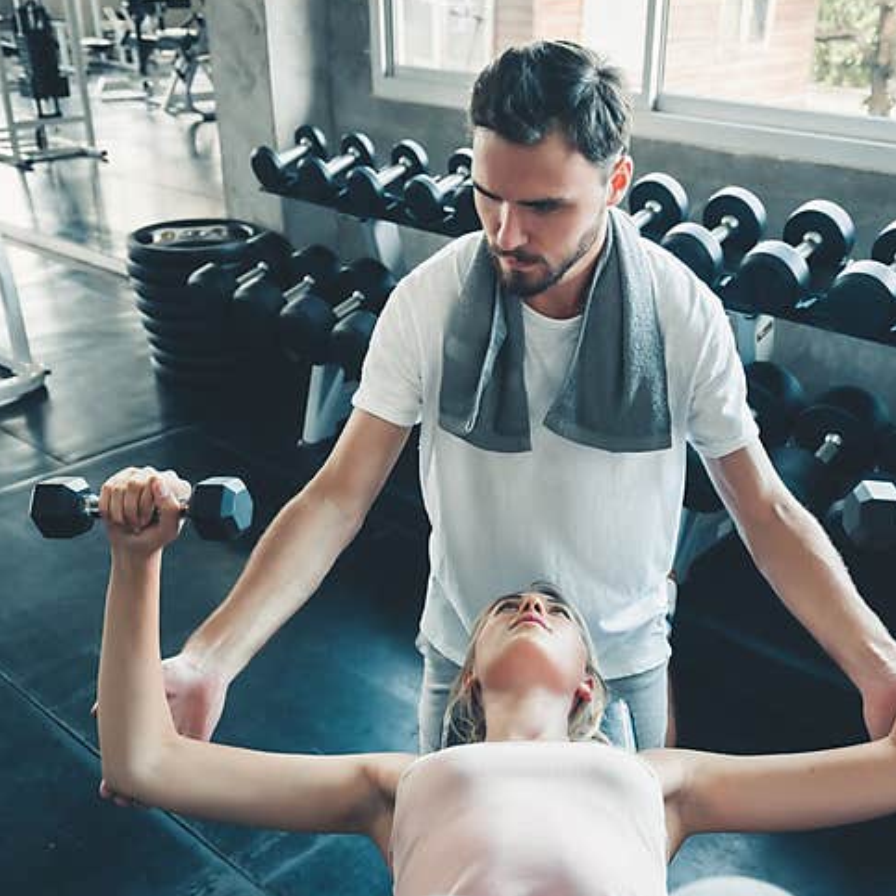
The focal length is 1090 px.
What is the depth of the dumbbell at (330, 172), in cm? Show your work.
Opposite edges: (295, 195), (374, 147)
Physical size ≈ 30.9 cm
Size in pixels = √((374 - 295)² + (195 - 147)²) = 92 px
Depth = focal length × physical size / size in pixels = 1090 × 30.9 / 92 = 366.1 cm
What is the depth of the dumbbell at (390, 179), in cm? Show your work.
Opposite edges: (414, 141), (354, 215)
Physical size ≈ 30.4 cm
Size in pixels = √((414 - 354)² + (215 - 141)²) = 95 px
Depth = focal length × physical size / size in pixels = 1090 × 30.4 / 95 = 348.8 cm
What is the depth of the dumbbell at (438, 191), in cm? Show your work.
Opposite edges: (459, 148), (459, 223)
Physical size ≈ 22.6 cm
Size in pixels = 223 - 148 = 75 px
Depth = focal length × physical size / size in pixels = 1090 × 22.6 / 75 = 328.5 cm
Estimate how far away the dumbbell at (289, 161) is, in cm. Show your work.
Opposite edges: (255, 177), (327, 140)
Physical size ≈ 27.8 cm
Size in pixels = √((327 - 255)² + (177 - 140)²) = 81 px
Depth = focal length × physical size / size in pixels = 1090 × 27.8 / 81 = 374.1 cm
